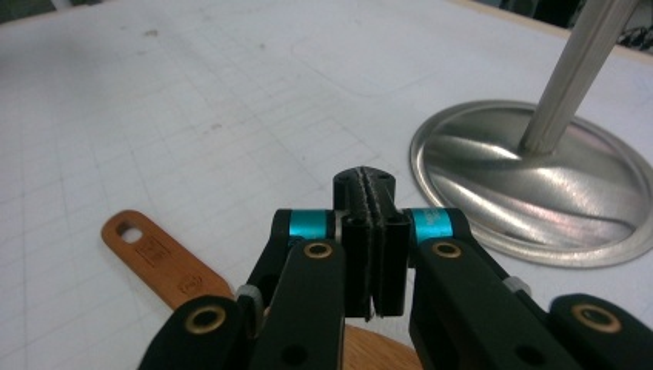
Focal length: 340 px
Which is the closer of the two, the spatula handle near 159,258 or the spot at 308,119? spatula handle near 159,258
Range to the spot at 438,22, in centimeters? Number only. 38.8
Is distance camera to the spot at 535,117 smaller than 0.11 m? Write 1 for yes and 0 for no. 0
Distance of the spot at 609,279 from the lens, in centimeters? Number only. 16.2
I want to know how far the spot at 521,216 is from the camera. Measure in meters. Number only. 0.184
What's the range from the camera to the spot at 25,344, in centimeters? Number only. 15.7
